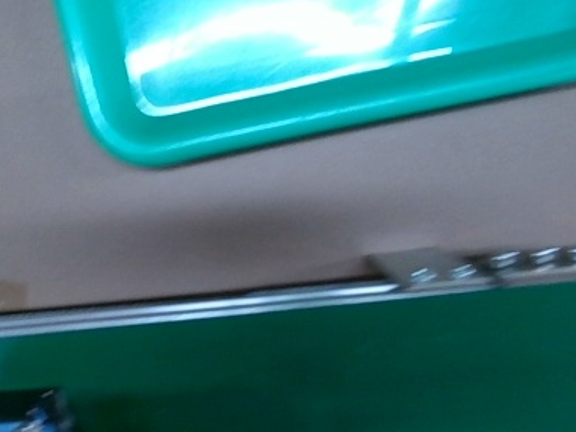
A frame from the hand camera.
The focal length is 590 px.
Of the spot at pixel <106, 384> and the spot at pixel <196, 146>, the spot at pixel <196, 146> is lower.
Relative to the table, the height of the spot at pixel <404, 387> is 7.0 cm.
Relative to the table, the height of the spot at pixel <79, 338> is 7.1 cm.
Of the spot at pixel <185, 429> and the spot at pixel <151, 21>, the spot at pixel <185, 429> is higher.
